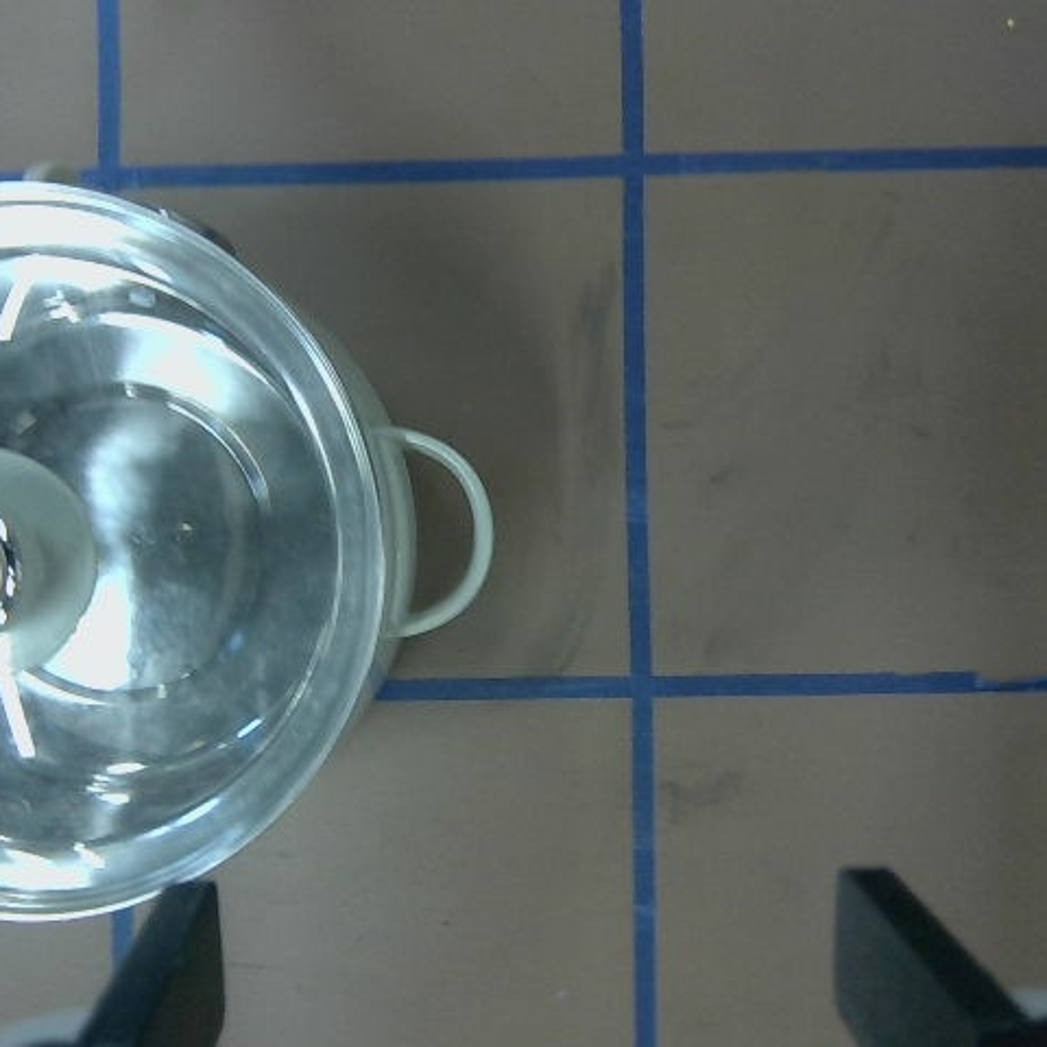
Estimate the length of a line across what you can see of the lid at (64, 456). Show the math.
Real size: about 24.0 cm
Edges: (64, 188), (64, 915)
Size in the image = 915 - 188 = 727 px
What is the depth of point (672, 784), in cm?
46.5
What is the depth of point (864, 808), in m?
0.46
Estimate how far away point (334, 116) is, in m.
0.46
